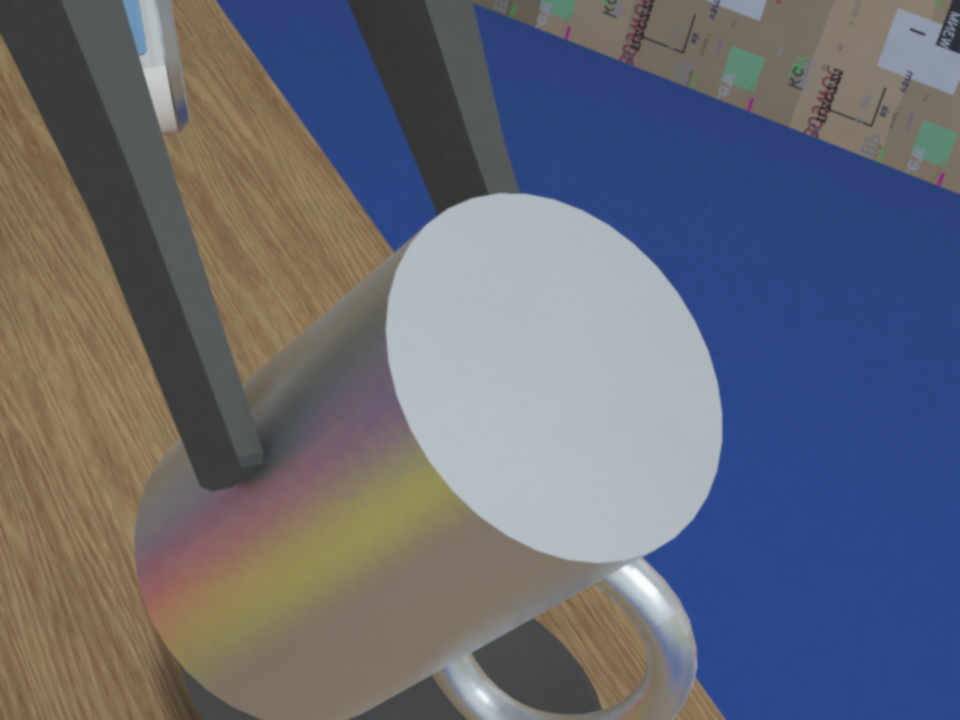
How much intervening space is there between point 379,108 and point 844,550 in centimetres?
113.1

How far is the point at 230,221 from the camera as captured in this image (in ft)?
4.19

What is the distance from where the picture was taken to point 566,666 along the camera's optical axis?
37.59 inches

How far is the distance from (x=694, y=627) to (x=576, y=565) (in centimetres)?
205.6

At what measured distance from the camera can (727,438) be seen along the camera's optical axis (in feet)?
9.22

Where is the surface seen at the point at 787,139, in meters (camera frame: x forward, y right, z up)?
(3.718, 0.506, 0.363)

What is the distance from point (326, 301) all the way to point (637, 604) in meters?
0.80

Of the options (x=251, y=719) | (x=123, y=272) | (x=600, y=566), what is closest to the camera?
(x=600, y=566)

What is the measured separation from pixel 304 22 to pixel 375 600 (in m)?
3.26

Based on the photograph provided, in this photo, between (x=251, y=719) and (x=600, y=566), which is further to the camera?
(x=251, y=719)

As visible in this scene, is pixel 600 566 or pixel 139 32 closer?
pixel 600 566

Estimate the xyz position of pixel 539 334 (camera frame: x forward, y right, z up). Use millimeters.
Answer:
(421, 11, 5)

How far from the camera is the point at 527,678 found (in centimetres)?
95.6

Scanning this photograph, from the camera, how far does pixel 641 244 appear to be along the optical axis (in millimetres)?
3232

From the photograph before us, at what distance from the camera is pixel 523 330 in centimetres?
41.9

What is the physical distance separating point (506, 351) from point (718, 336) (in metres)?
2.65

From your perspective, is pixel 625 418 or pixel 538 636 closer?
pixel 625 418

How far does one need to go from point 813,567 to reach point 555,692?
5.560 feet

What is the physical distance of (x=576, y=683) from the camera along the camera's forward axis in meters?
0.95

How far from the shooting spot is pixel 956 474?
2.88 meters

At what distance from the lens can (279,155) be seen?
1.37 meters

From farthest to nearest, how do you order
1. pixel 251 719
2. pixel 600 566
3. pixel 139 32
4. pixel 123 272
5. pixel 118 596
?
pixel 118 596
pixel 251 719
pixel 139 32
pixel 123 272
pixel 600 566

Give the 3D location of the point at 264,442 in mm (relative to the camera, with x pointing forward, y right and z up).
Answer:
(439, -42, -16)
